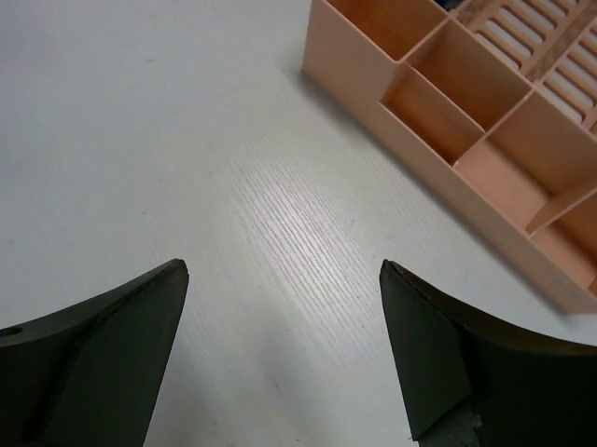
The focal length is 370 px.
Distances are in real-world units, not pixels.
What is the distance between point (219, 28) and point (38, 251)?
0.25 metres

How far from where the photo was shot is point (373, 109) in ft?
1.00

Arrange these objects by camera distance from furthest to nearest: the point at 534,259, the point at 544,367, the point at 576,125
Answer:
the point at 534,259 > the point at 576,125 > the point at 544,367

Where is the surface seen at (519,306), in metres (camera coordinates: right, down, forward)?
(0.187, 0.066, 0.307)

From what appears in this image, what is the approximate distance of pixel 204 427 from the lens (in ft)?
0.86

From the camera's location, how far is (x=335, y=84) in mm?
322

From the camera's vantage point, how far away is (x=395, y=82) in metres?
0.28

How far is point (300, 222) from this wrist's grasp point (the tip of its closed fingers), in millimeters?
157

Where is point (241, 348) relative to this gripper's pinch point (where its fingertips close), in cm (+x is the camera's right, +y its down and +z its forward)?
(-3.8, 7.4, 12.7)

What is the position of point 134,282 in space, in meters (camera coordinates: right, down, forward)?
(-0.052, 0.017, 0.115)

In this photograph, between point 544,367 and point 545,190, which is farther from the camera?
point 545,190

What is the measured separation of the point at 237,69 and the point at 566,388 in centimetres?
34.2

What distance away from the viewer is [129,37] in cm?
33.0

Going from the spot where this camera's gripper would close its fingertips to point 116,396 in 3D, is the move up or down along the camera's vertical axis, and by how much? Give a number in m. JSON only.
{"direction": "down", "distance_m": 0.027}

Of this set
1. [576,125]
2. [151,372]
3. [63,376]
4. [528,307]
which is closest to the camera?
[63,376]

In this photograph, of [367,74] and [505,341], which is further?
[367,74]

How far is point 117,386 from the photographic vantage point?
94 millimetres

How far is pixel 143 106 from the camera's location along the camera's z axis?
0.32m

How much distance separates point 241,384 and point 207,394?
0.99 inches

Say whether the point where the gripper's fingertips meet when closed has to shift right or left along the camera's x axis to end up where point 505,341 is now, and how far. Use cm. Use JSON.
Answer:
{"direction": "right", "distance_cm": 4.7}

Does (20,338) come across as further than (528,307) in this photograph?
No

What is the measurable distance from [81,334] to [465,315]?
0.09m

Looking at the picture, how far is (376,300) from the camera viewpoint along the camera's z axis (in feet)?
0.97

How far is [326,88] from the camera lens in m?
0.34

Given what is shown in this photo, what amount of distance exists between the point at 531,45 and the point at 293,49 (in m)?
0.25

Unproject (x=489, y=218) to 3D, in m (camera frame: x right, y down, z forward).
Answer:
(0.153, -0.009, 0.292)

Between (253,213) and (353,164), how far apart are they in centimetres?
9.8
